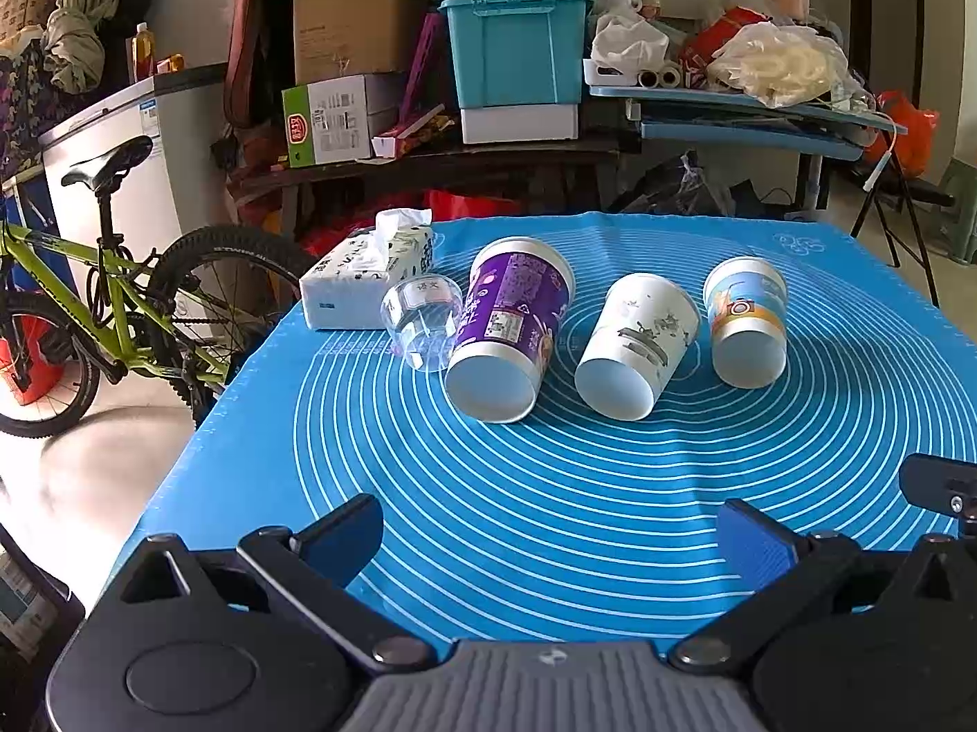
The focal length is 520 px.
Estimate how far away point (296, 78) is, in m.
0.971
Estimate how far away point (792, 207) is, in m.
1.293
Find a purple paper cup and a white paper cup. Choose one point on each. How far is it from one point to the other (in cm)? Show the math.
Purple paper cup: pixel (510, 336), depth ≈ 28.9 cm
White paper cup: pixel (635, 345), depth ≈ 28.5 cm
Difference in the image plane ≈ 7.0 cm
Depth difference = 28.9 - 28.5 = 0.4 cm
Straight-line distance = √(difference in the image plane² + depth difference²) = √(7.0² + 0.4²) = 7.0 cm
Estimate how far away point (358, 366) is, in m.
0.364
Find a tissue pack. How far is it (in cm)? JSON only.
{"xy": [367, 276], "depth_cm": 38.2}
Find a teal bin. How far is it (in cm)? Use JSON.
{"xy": [516, 58], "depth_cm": 93.7}
